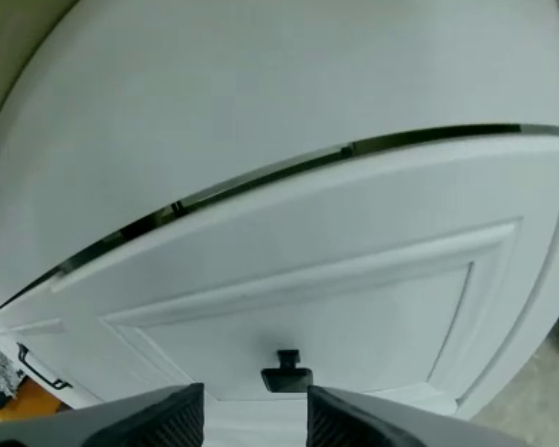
What's the length of the vector from the surface at (338,399) to the surface at (117,412)? No need to be exact.
0.08 meters.
Of the surface at (117,412) and the surface at (338,399), is the latter farther from the camera? True or false?
True.
Tell me the distance from the viewpoint to the surface at (127,420). No need to be exact.
0.04 meters.
How far is the surface at (415,417) from where the picture was taken? No need to be exact.
0.04 meters.
